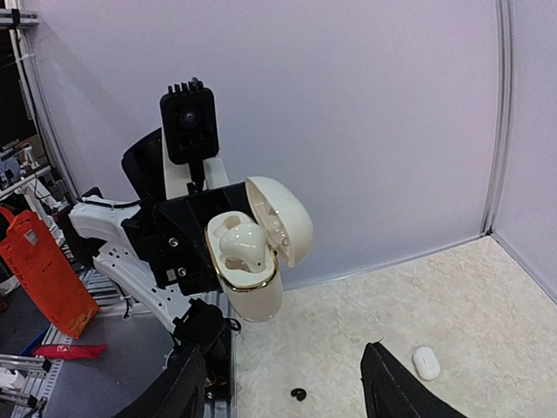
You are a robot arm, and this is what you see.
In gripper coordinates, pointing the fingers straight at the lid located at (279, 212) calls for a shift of 0.001 m to the left and 0.042 m up.
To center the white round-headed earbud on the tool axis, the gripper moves 0.014 m to the left and 0.032 m up.
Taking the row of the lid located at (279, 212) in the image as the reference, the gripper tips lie below it.
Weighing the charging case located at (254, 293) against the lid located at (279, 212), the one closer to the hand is the charging case.
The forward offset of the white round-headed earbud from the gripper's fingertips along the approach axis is 0.026 m.
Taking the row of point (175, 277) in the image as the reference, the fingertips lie below it.
